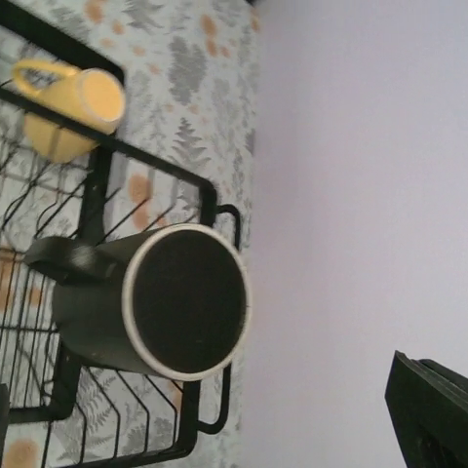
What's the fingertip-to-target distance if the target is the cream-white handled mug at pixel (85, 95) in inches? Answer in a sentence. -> The cream-white handled mug at pixel (85, 95) is located 14.6 inches from the end effector's fingertips.
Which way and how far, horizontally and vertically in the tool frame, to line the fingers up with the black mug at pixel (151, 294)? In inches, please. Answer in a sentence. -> The in-plane displacement from the gripper axis to the black mug at pixel (151, 294) amounts to 1.1 inches left and 1.7 inches down.
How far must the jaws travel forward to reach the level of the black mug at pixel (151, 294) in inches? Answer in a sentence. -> Along the tool axis, the black mug at pixel (151, 294) sits beyond the tool tip by 4.1 inches.
